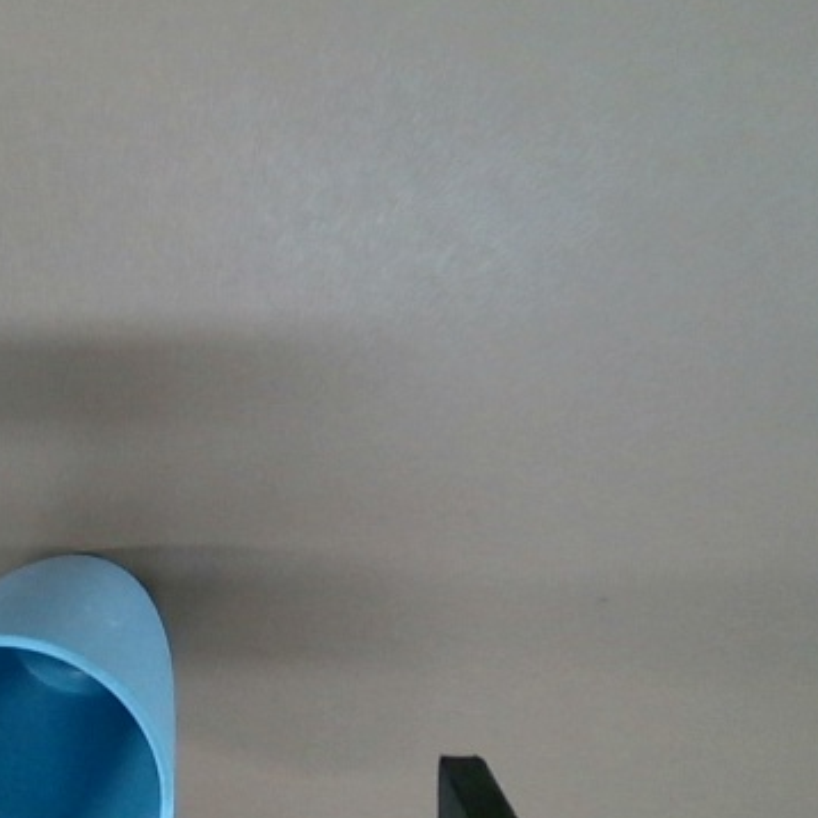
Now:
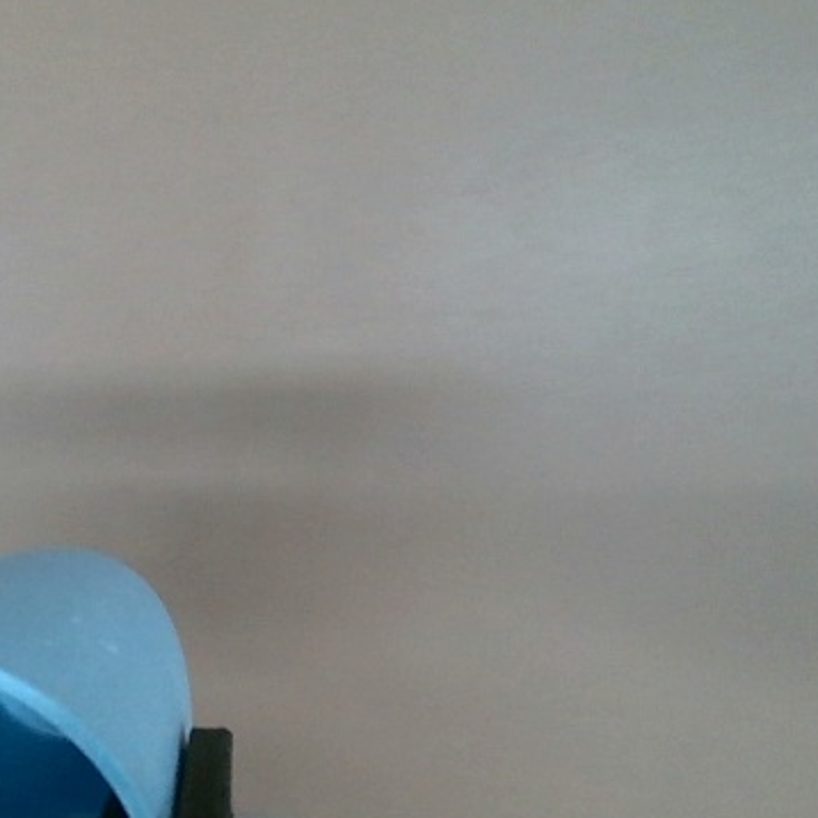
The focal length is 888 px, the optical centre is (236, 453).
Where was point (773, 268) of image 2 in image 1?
[283, 149]
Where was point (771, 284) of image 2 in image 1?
[281, 170]
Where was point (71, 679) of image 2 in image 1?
moved
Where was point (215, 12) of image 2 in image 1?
out of view
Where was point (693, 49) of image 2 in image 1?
out of view
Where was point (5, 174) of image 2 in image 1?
out of view
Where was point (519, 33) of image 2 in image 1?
out of view
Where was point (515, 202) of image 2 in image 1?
out of view
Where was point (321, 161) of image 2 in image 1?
out of view
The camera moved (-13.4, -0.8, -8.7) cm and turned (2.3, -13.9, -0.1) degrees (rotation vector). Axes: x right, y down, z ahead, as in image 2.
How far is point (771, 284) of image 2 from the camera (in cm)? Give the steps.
Same point in image 1: (281, 170)
Lens distortion: small
With the camera's turn undone = (281, 170) rotated by (-2.3, 13.9, 0.1) degrees = (503, 198)
Shift in x = 503 - 771 = -268 px
Pixels from centre = 503 - 236 = 267 px
Depth = (focal length · move right - pixels from centre · move ahead) / shift = (888 · (-13.4) - 267 · (-8.7)) / (-268) = (-11899.2 - (-2322.9)) / (-268) = -9576.3 / (-268) = 35.7 cm
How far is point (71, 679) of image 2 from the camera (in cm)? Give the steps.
Same point in image 1: it moved, so can't triangulate
Depth ≈ 13.2 cm
